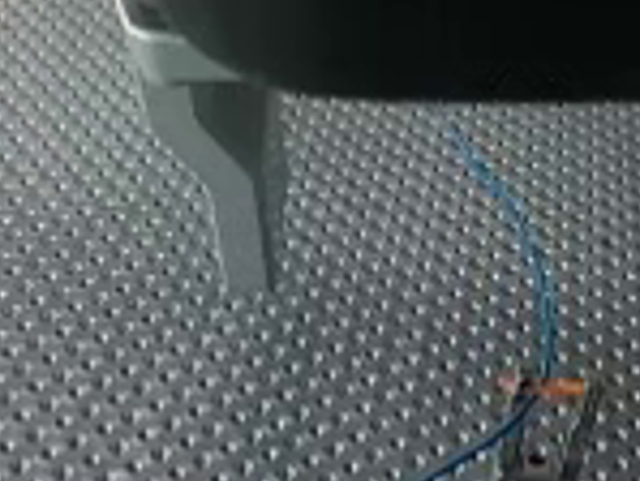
distance from camera to pixel (x=302, y=337)? Tell me briefly. Answer: Close to 699 mm.
How far into the scene is pixel (x=10, y=427), counting from the camera? Tell me briefly. Answer: Its depth is about 636 mm.
How far does pixel (x=105, y=418) lie from the point of view of this shot? Tell me briefly. Answer: 644 mm from the camera.
Tell me the distance from the viewpoint to pixel (x=311, y=418). Tell me briefly. Answer: I'd say 653 mm.
